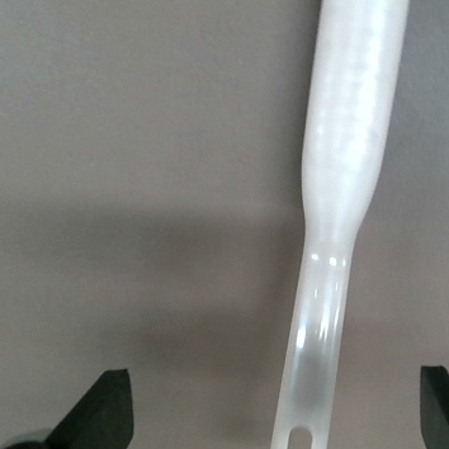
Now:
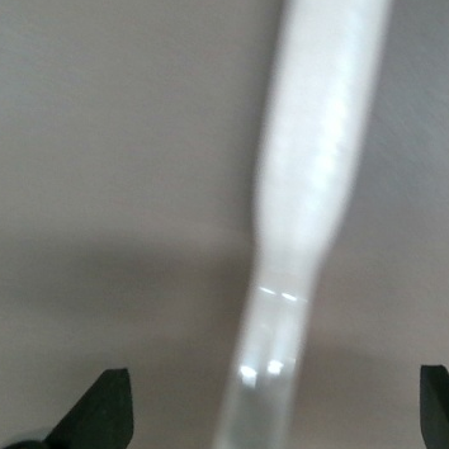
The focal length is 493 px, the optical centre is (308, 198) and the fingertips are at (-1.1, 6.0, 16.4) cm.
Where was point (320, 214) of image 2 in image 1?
[356, 192]
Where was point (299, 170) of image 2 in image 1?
[338, 154]
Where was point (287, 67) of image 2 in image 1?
[322, 65]
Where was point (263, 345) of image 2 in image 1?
[314, 310]
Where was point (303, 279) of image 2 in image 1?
[344, 251]
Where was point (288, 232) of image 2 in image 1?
[331, 209]
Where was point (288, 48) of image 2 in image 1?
[323, 48]
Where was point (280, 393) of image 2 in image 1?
[328, 353]
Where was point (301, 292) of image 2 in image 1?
[342, 260]
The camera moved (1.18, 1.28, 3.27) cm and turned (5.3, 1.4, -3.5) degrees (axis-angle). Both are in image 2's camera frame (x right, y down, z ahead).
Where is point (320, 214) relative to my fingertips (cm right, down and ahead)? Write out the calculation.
Same point in image 1: (356, 192)
Lens distortion: small
Corrected for the turn = (356, 192) rotated by (-5.3, -1.4, 3.5) degrees = (343, 240)
Disparity in y = 240 − 214 = 26 px
Pixels from centre = 240 − 198 = 42 px
Depth = (focal length × move down − pixels from centre × move ahead) / disparity = (493 × 1.28 − 42 × 3.27) / 26 = (631.04 − 137.34) / 26 = 493.7 / 26 = 19.0 cm
Right of the camera = (x − centre x) × depth / focal length = (320 − 308) × 19.0 / 493 = 0.5 cm
Down from the camera = (y − centre y) × depth / focal length = (214 − 198) × 19.0 / 493 = 0.6 cm
From the fingertips = (right, down, depth) − fingertips = (0.5, 0.6, 19.0) − (-1.1, 6.0, 16.4) = (1.6, -5.4, 2.6) cm
Between the fingers? no
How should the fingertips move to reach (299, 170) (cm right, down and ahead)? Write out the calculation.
Same point in image 1: (338, 154)
Lens distortion: small
Corrected for the turn = (338, 154) rotated by (-5.3, -1.4, 3.5) degrees = (327, 201)
Disparity in y = 201 − 170 = 31 px
Pixels from centre = 201 − 198 = 3 px
Depth = (focal length × move down − pixels from centre × move ahead) / disparity = (493 × 1.28 − 3 × 3.27) / 31 = (631.04 − 9.81) / 31 = 621.23 / 31 = 20.0 cm
Right of the camera = (x − centre x) × depth / focal length = (299 − 308) × 20.0 / 493 = -0.4 cm
Down from the camera = (y − centre y) × depth / focal length = (170 − 198) × 20.0 / 493 = -1.1 cm
From the fingertips = (right, down, depth) − fingertips = (-0.4, -1.1, 20.0) − (-1.1, 6.0, 16.4) = (0.7, -7.1, 3.6) cm
Between the fingers? no
